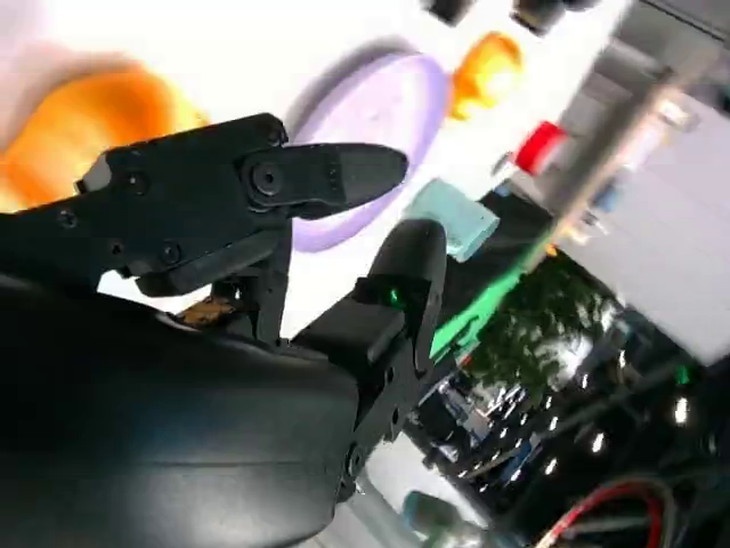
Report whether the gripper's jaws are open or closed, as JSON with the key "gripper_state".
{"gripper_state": "open"}
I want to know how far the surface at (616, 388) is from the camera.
Somewhere near 4.60 m.
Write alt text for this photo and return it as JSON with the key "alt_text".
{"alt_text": "A black robot gripper held over a white table with colourful objects on it, with a cluttered room in the background"}
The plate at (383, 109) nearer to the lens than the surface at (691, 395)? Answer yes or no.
yes
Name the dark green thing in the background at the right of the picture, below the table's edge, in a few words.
a leafy plant
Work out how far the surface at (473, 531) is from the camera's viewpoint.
It's 1.54 m away.
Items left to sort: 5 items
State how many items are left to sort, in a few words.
5 items
